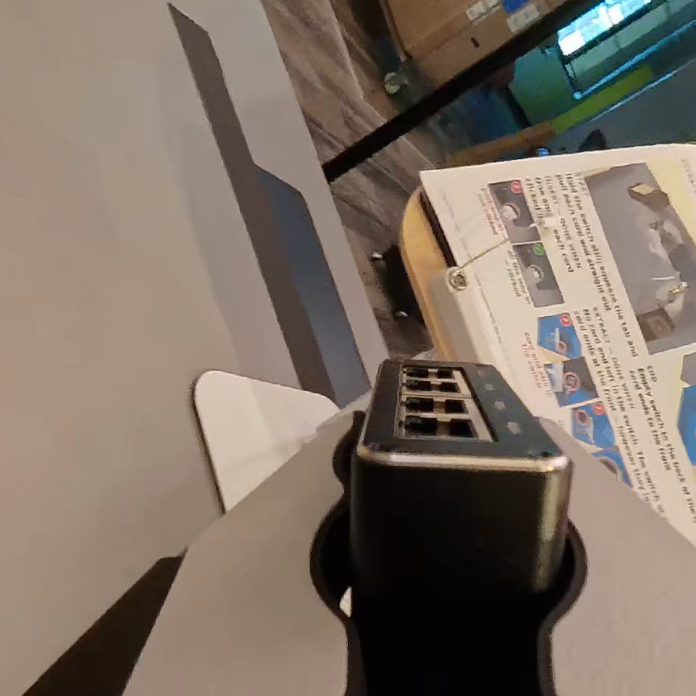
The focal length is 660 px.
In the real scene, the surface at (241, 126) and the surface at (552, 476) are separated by 629 mm, point to point.
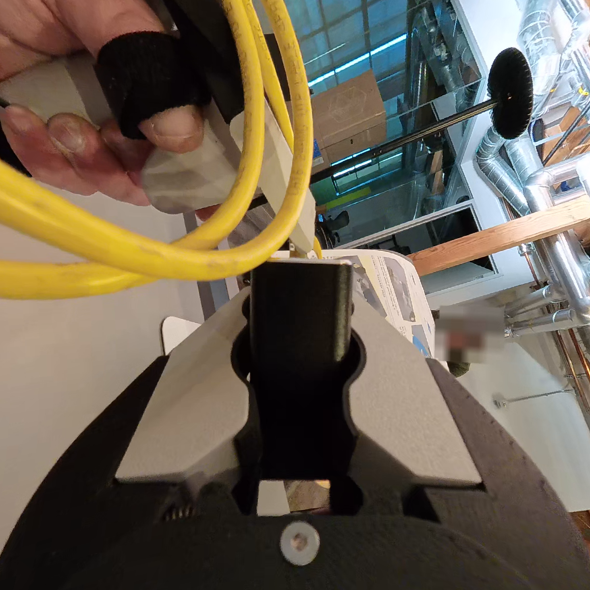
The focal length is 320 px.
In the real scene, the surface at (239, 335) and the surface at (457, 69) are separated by 5334 mm, point to point.
